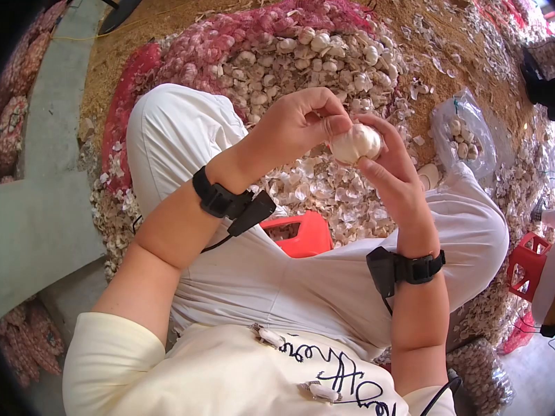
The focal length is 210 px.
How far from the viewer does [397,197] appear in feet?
0.637

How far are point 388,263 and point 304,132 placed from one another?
7.42 inches

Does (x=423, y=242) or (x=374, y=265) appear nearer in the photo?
(x=423, y=242)

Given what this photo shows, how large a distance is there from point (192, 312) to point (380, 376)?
0.947 feet

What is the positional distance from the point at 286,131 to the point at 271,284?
0.730ft

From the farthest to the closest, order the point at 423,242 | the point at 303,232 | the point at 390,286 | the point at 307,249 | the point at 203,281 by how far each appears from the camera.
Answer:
the point at 303,232, the point at 307,249, the point at 203,281, the point at 390,286, the point at 423,242

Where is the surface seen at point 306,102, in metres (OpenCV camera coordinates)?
(0.026, -0.104, 0.193)

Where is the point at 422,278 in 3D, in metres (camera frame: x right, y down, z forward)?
(0.178, 0.088, 0.211)

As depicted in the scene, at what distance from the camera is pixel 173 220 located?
9.66 inches

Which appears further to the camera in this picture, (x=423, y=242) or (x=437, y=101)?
(x=437, y=101)

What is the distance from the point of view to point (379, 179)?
0.203m

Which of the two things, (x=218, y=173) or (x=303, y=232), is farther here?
(x=303, y=232)

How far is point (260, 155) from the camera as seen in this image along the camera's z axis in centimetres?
21.3

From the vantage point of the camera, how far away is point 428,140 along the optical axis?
616 mm

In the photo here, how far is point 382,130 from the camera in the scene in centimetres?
20.8

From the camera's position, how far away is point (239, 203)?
26.5 cm

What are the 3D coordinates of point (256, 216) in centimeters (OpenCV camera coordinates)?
(-2.7, 1.0, 26.8)

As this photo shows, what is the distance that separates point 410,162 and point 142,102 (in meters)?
0.394

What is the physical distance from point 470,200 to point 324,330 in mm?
367

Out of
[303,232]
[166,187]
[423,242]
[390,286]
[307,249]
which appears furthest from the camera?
[303,232]

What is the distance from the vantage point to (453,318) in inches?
27.36

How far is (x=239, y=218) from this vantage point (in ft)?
0.899

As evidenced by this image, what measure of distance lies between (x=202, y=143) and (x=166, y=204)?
0.138 meters
